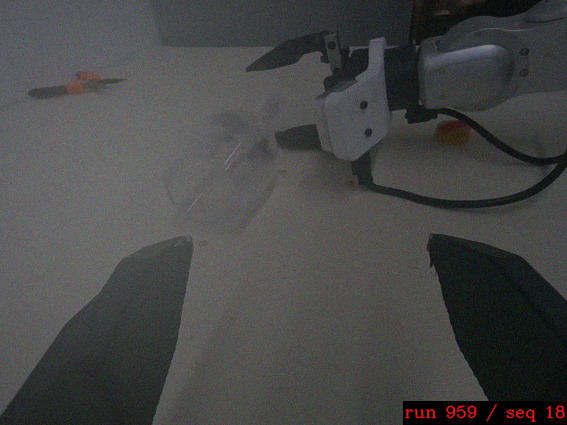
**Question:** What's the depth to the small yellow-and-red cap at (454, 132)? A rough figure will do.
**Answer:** 32 centimeters

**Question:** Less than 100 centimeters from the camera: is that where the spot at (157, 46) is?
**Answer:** yes

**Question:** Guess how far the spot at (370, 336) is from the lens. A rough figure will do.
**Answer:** 19 centimeters

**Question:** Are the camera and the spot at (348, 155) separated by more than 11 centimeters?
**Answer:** yes

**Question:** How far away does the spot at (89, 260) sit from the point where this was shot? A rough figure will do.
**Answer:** 26 centimeters

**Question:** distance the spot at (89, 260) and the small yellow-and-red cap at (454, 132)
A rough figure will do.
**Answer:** 33 centimeters

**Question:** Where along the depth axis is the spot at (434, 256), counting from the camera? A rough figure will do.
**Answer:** 10 centimeters

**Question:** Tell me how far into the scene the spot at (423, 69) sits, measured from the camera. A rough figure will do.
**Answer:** 25 centimeters

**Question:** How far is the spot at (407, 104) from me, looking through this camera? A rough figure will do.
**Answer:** 27 centimeters

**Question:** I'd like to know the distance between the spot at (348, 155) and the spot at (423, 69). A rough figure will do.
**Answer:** 8 centimeters

